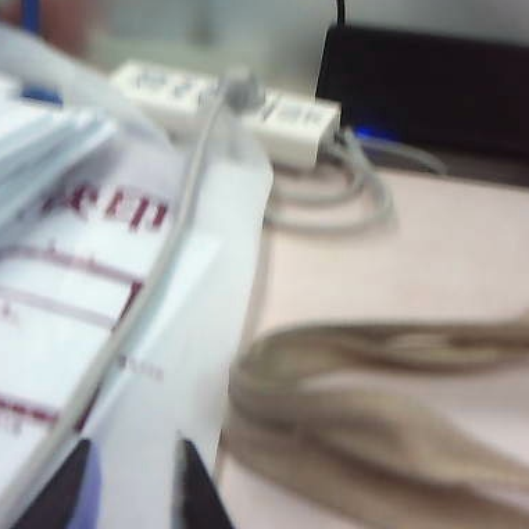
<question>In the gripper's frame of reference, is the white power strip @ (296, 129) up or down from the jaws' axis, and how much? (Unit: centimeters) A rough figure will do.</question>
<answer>The gripper should go 10 centimeters down.</answer>
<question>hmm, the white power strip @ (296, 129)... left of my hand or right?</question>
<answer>Easy: right.</answer>
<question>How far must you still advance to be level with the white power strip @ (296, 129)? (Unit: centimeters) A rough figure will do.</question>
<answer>About 37 centimeters along the axis.</answer>
